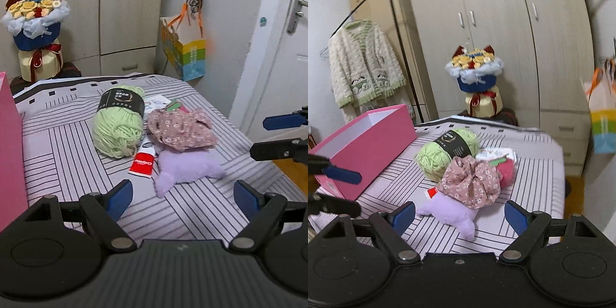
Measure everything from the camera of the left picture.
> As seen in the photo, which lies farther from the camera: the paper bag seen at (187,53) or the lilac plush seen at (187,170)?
paper bag
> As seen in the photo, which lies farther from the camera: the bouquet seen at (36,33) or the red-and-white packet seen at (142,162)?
bouquet
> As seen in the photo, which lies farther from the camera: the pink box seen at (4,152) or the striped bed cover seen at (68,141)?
striped bed cover
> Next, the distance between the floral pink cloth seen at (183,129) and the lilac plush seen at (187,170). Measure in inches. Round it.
2
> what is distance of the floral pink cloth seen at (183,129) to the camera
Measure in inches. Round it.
11
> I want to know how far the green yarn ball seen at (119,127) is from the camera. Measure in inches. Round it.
10
